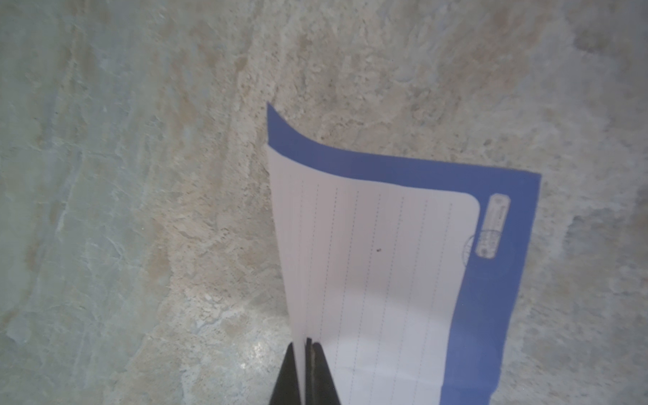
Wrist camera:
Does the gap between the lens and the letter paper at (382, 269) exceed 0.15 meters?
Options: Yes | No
No
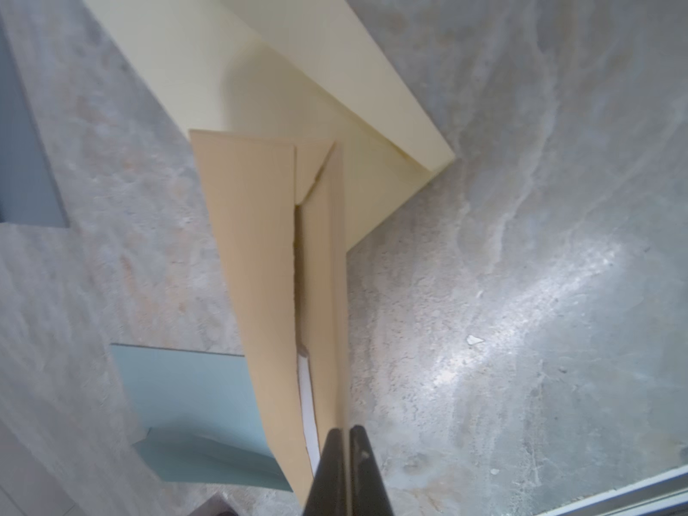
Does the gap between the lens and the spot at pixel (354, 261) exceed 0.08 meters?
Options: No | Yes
Yes
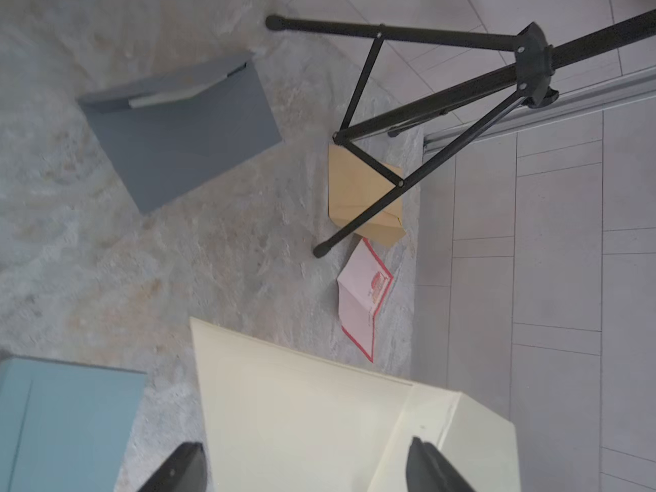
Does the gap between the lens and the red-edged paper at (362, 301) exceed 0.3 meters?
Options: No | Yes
Yes
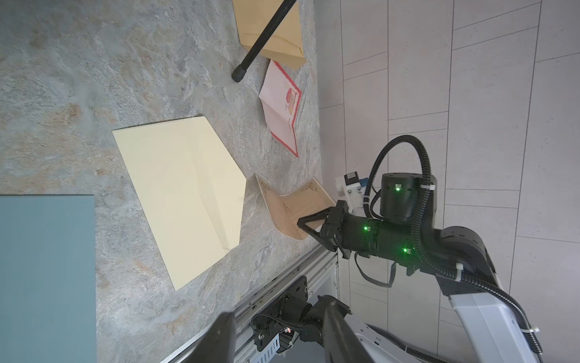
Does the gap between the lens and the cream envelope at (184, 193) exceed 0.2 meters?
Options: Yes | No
Yes
